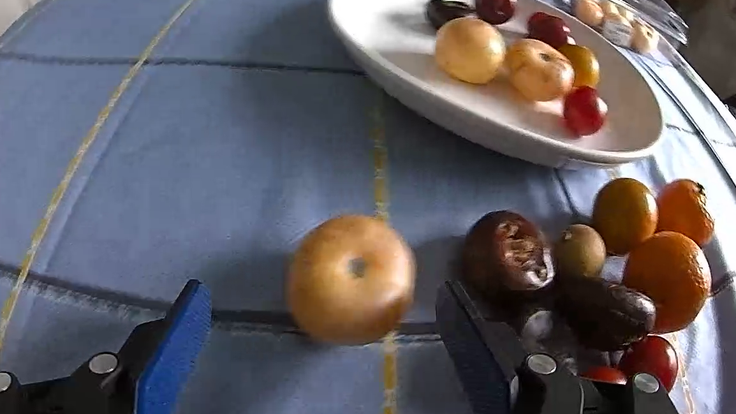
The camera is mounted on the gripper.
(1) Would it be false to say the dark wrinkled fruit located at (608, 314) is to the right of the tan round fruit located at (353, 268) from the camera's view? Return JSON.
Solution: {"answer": "no"}
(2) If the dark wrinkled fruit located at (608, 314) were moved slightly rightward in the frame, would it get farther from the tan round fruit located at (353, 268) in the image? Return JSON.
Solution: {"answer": "yes"}
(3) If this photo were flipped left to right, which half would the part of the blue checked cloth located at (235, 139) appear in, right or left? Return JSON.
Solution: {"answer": "right"}
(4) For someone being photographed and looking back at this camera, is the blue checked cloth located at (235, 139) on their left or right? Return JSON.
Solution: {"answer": "right"}
